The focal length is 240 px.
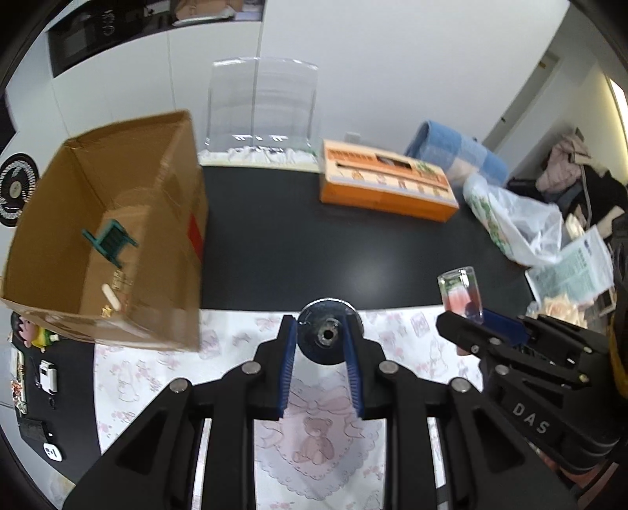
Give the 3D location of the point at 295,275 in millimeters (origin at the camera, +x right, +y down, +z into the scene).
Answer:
(-41, 29, 427)

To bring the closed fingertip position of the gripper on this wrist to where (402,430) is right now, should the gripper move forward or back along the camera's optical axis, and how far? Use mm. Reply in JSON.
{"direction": "back", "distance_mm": 79}

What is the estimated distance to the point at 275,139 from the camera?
0.981m

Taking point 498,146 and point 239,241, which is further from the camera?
point 498,146

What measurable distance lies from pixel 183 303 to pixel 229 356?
11.7 centimetres

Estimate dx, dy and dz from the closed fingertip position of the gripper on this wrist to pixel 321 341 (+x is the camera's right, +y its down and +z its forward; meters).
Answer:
(0.002, 0.013, 0.003)

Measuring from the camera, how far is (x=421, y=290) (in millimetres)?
466

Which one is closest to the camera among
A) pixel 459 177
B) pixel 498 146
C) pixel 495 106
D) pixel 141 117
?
pixel 141 117

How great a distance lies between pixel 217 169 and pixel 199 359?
407 millimetres

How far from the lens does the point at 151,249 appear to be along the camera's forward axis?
0.183 metres

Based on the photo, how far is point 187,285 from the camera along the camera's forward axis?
0.296m

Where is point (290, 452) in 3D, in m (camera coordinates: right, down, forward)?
(-0.043, 0.298, 0.282)

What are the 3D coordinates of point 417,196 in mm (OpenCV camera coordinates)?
(221, -140, 491)

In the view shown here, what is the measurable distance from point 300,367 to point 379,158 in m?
0.474

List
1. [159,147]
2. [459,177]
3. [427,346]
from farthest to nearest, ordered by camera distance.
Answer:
[459,177] > [427,346] > [159,147]

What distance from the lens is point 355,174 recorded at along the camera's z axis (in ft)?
1.565

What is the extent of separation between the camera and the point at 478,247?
0.574m

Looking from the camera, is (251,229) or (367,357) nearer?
(367,357)

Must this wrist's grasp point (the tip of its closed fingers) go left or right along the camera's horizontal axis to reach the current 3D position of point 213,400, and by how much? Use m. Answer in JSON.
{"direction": "left", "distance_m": 0.036}

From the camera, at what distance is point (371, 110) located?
3.551 feet

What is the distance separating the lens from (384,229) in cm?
51.9

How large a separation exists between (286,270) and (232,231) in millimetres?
132

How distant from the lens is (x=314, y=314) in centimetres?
13.8

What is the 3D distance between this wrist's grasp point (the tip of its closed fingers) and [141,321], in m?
0.151

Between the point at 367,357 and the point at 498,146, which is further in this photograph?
the point at 498,146

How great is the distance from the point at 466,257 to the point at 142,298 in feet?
2.151

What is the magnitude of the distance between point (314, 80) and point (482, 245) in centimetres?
85.4
